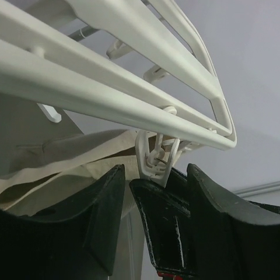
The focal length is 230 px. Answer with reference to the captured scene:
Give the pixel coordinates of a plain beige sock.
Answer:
[52, 166]

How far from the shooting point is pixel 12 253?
0.142ft

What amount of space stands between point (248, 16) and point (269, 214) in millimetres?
619

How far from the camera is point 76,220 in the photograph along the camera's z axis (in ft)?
0.215

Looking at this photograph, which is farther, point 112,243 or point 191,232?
point 191,232

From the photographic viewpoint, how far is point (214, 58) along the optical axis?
2.036 ft

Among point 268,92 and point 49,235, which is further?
point 268,92

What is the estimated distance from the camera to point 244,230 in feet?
0.165

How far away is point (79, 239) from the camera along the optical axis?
0.067 metres

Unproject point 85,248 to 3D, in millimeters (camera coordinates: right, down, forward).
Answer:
(-17, 34, 72)

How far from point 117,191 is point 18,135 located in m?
0.590

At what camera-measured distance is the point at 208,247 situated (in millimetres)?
88

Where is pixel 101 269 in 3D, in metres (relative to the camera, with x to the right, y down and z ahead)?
(-0.015, 0.052, 0.091)

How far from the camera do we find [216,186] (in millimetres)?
100

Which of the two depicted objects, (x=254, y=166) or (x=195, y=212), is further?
(x=254, y=166)

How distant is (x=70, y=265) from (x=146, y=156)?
0.084 metres

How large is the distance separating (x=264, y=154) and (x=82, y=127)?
701 millimetres

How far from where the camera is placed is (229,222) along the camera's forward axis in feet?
0.203
